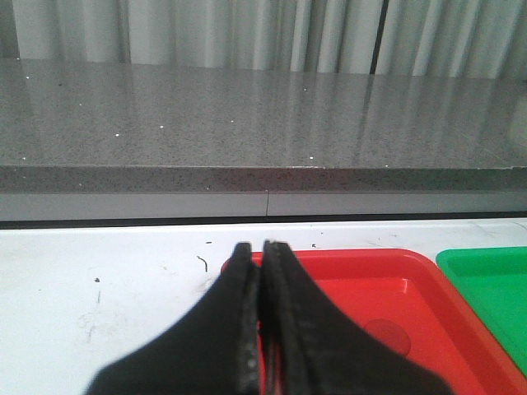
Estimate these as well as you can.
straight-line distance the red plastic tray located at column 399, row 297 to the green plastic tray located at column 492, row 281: 5.4 inches
